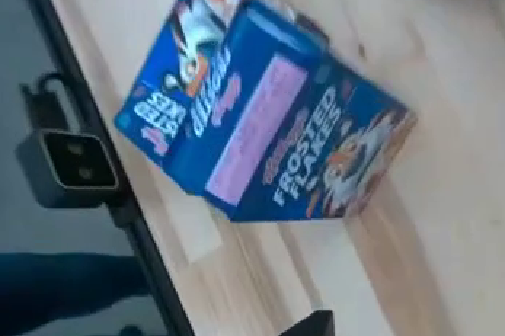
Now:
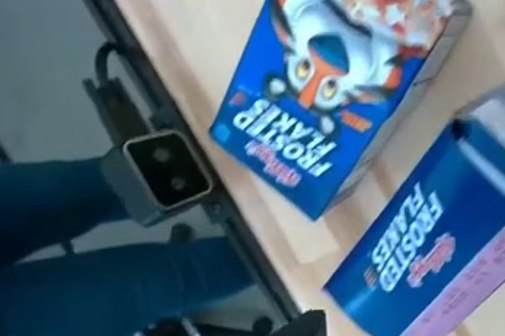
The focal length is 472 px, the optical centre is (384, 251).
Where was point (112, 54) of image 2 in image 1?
[56, 81]
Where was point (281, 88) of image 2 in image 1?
[174, 82]
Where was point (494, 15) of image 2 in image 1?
[347, 45]
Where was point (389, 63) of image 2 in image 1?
hidden
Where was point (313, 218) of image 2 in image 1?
[188, 192]
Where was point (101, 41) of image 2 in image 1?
[49, 70]
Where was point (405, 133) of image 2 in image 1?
hidden
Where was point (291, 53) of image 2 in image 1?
[183, 54]
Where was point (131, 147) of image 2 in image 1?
[47, 135]
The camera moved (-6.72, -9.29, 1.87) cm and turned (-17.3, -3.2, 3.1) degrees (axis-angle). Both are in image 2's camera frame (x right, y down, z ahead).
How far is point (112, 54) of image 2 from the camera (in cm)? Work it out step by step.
In image 1: (56, 81)
Lens distortion: too large to triangulate
Depth ≈ 29.0 cm
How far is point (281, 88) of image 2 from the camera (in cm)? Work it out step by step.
In image 1: (174, 82)
Lens distortion: small
With the camera's turn undone = (174, 82) rotated by (17.3, 3.2, -3.1) degrees = (158, -83)
Disparity in y = -83 - 88 = -171 px
Pixels from centre = -83 - 251 = -334 px
Depth = (focal length * move down - pixels from centre * move ahead) / disparity = (472 * (-9.29) - (-334) * 1.87) / (-171) = (-4384.88 - (-624.58)) / (-171) = -3760.3 / (-171) = 22.0 cm
